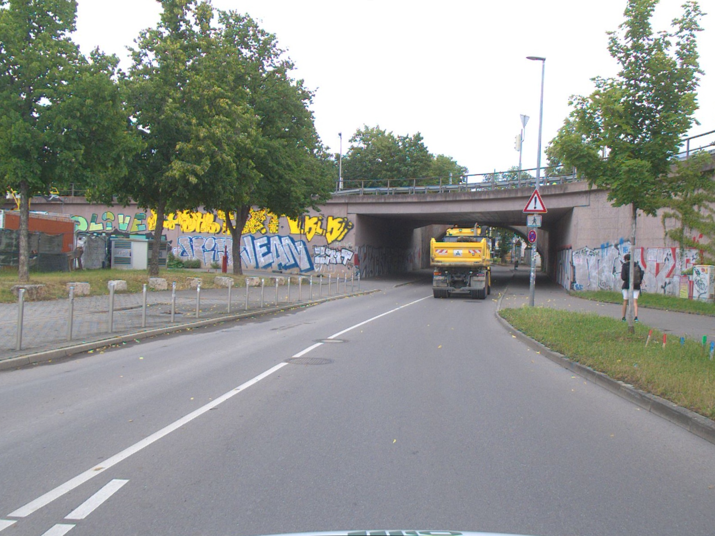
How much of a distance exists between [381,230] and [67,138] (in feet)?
131

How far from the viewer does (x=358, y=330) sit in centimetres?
1749

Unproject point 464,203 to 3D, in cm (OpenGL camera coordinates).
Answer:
(675, 385, -4523)

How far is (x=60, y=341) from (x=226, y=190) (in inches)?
705

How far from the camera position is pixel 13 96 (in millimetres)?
21097

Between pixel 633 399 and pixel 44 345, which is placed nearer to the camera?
pixel 633 399

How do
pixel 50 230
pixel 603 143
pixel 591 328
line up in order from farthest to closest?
1. pixel 50 230
2. pixel 591 328
3. pixel 603 143

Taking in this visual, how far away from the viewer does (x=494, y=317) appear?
75.4 ft

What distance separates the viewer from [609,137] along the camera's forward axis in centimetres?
1440

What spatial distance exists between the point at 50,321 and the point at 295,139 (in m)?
25.5

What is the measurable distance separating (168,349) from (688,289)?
78.5ft

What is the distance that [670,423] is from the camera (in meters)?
7.48

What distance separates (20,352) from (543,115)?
17606 millimetres

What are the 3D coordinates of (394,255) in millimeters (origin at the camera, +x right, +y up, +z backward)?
(3428, 1091, -66216)

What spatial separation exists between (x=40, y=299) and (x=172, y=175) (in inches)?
319

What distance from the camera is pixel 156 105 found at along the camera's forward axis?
32121 millimetres

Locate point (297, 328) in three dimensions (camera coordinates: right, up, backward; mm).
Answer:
(-1472, -1404, -17645)

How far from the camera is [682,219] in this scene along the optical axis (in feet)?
101

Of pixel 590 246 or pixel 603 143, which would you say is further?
pixel 590 246

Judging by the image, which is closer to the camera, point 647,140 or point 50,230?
point 647,140

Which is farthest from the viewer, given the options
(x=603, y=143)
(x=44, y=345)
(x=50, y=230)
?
(x=50, y=230)

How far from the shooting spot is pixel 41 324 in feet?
51.9

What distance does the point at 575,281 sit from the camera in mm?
38127
